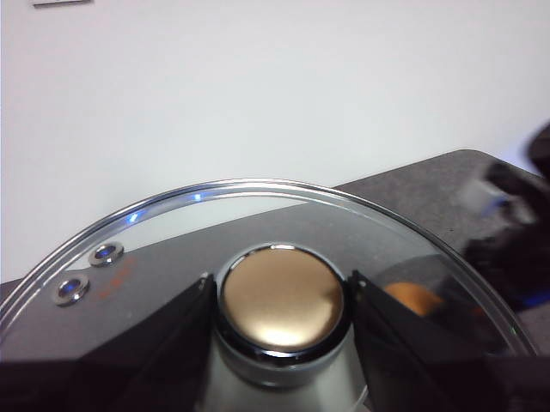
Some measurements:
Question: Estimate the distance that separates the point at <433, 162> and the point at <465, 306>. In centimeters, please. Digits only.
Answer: 96.2

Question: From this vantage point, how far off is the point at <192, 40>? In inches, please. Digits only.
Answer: 26.9

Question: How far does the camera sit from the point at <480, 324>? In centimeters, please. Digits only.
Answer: 18.2

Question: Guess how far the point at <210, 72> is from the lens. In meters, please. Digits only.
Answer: 0.726

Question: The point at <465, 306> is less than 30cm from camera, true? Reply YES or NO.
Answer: YES.

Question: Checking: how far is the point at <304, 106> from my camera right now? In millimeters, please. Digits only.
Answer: 850

